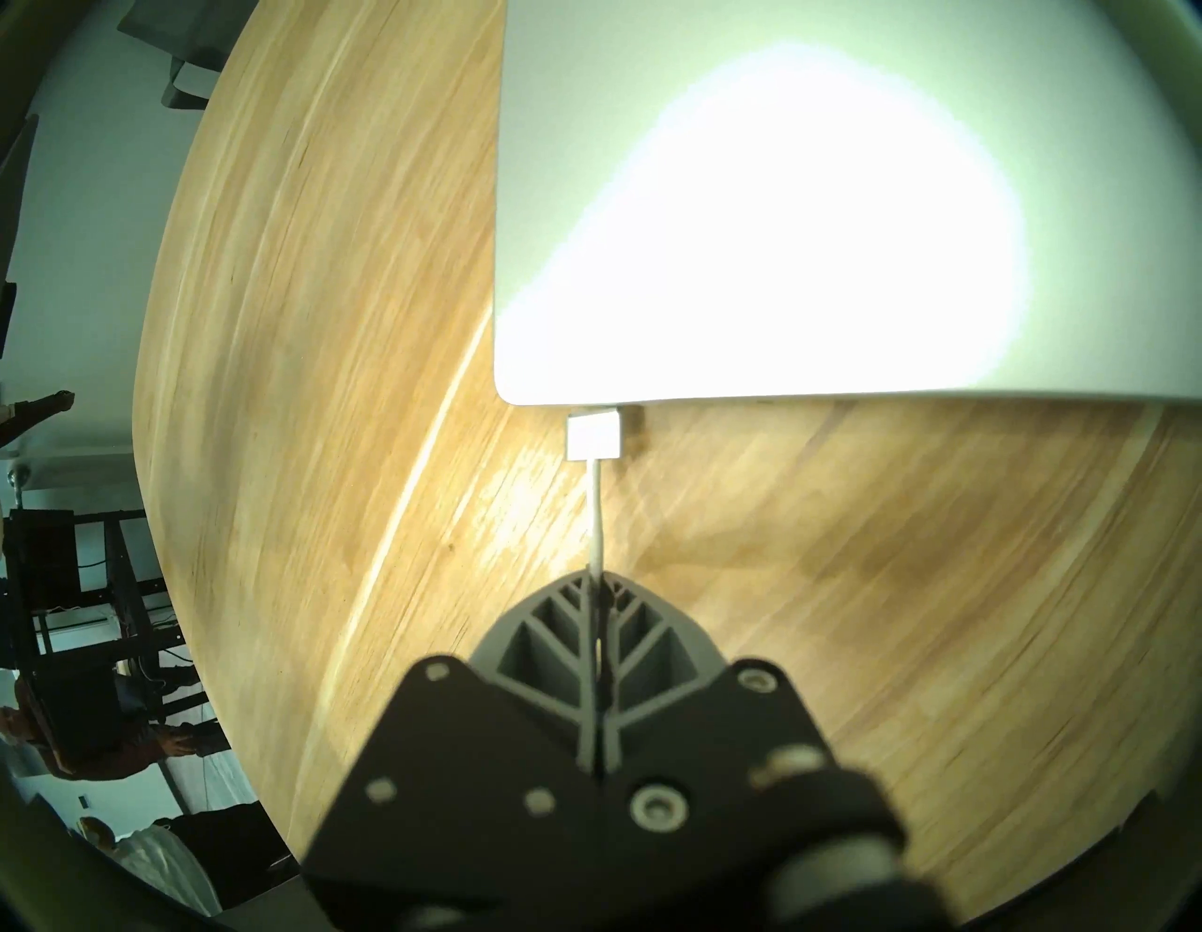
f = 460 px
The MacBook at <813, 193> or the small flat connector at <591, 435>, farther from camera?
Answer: small flat connector
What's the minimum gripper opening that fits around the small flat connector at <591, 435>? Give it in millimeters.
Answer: 15
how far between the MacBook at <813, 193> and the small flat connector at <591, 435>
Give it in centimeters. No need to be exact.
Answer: 8
